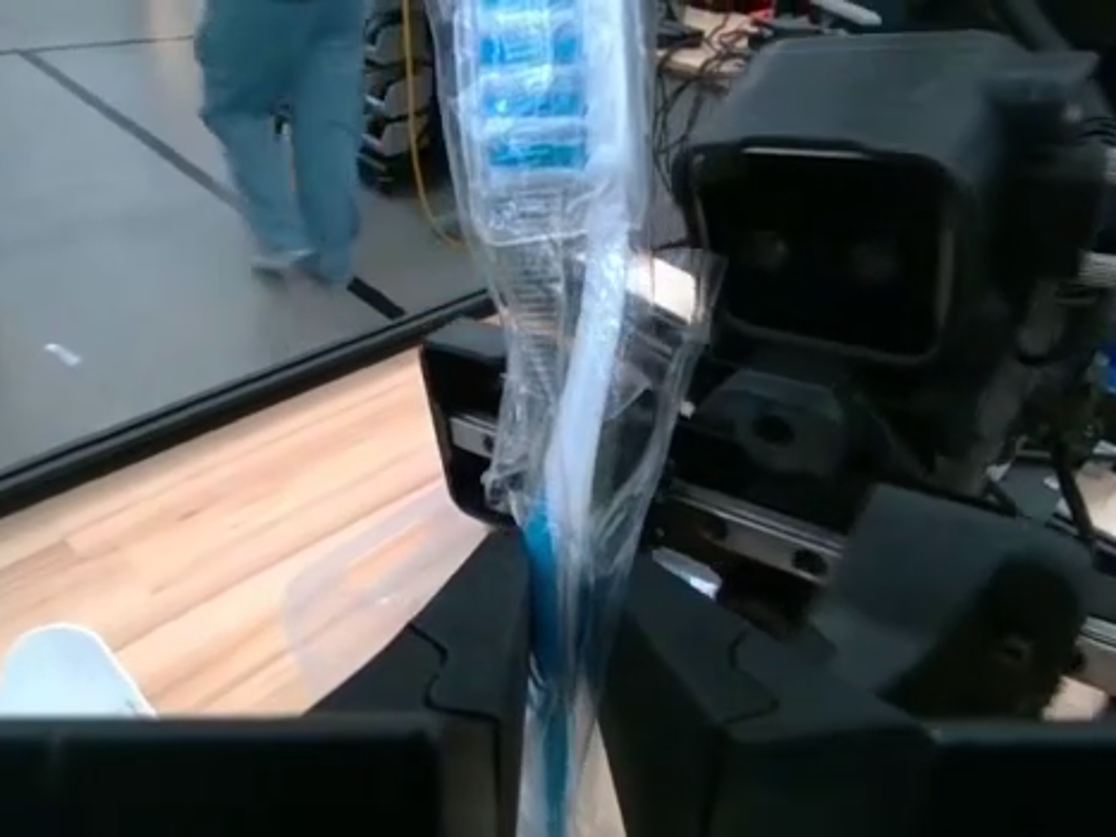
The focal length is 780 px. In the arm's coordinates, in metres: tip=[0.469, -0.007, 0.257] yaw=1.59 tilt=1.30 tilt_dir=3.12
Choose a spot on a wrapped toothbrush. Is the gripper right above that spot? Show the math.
Wrapped toothbrush: at (555, 288)
Where the gripper would land: (558, 572)
Gap right in the image: about -0.007 m
Gap up in the image: about 0.010 m
Image right, in the arm's axes = (cos(yaw), sin(yaw)) = (cos(1.59), sin(1.59)) = (-0.019, 1.000)
Image up, in the arm's axes = (-sin(yaw), cos(yaw)) = (-1.000, -0.019)
Move = gap right * image right + gap up * image up = -0.007 * (-0.019, 1.000) + 0.010 * (-1.000, -0.019) = (-0.010, -0.007) m
New position = tip + move = (0.469, -0.007) + (-0.010, -0.007) = (0.459, -0.014) m
Length of the move = sqrt((-0.010)^2 + (-0.007)^2) = 0.012 m
Lined up (within 0.02 m)? 0.012 < 0.02, so yes
